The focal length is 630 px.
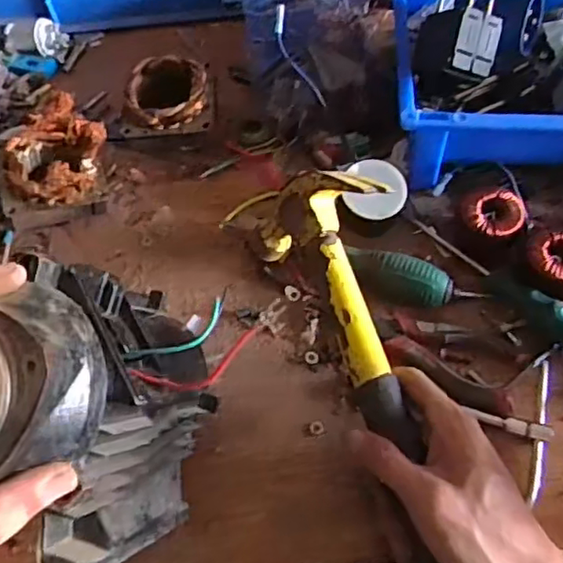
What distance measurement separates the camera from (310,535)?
1.349 ft

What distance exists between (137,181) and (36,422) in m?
0.349

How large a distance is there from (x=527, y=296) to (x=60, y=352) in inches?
13.32

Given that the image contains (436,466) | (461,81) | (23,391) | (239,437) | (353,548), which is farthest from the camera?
(461,81)

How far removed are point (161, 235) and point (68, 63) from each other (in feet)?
0.850

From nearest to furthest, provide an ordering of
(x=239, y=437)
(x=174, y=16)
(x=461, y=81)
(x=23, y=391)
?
(x=23, y=391), (x=239, y=437), (x=461, y=81), (x=174, y=16)

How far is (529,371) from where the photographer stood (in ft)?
1.461

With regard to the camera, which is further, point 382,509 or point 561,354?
point 561,354

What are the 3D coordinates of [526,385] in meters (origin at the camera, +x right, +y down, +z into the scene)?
(0.173, 0.073, 0.443)

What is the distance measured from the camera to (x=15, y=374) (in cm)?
24.7

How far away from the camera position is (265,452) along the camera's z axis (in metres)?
0.437

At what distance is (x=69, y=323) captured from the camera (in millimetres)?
269

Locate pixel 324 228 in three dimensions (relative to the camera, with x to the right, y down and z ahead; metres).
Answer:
(0.030, -0.037, 0.433)

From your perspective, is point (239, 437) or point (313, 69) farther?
point (313, 69)

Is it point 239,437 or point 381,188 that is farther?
point 239,437

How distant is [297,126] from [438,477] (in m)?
0.349

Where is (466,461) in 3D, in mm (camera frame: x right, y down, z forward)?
(102, 98, 351)

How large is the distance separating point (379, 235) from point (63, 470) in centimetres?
33.8

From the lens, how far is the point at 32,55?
2.136ft

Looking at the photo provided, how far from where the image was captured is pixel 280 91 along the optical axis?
55.2cm

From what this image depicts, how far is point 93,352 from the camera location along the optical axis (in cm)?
27.2

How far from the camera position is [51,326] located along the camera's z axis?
26.2cm

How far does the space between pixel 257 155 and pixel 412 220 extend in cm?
15.7
